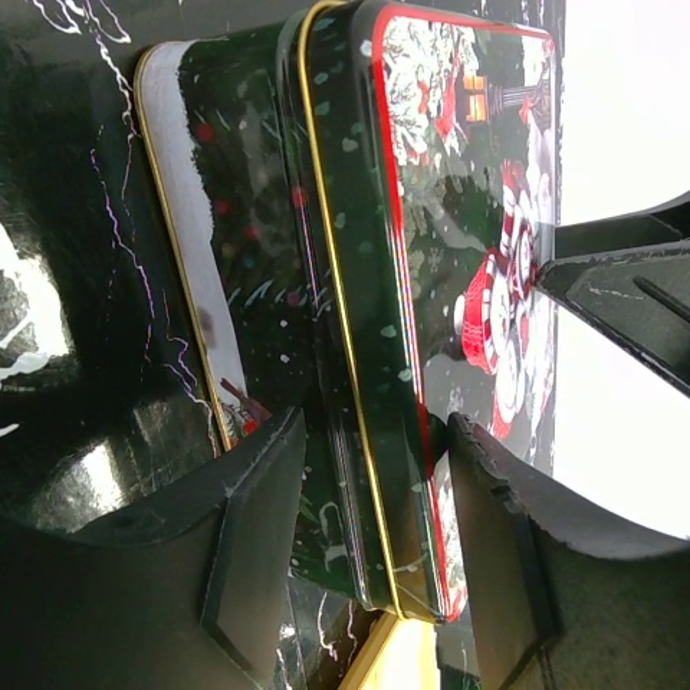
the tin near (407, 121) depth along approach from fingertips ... 3cm
